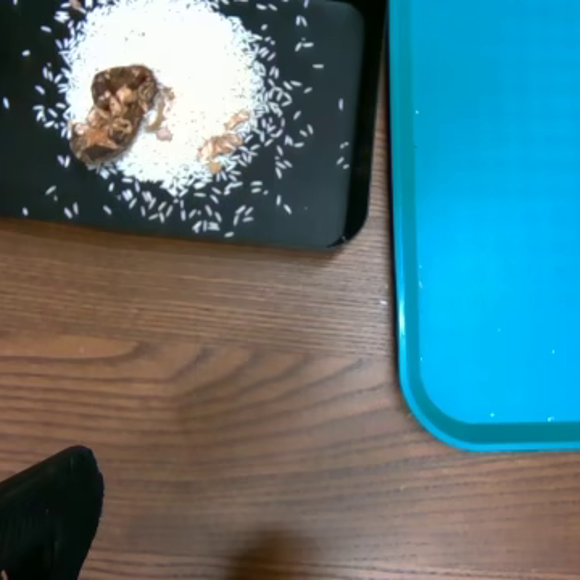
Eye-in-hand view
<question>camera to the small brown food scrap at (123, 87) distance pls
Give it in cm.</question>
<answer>30 cm</answer>
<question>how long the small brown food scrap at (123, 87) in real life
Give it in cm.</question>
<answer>6 cm</answer>
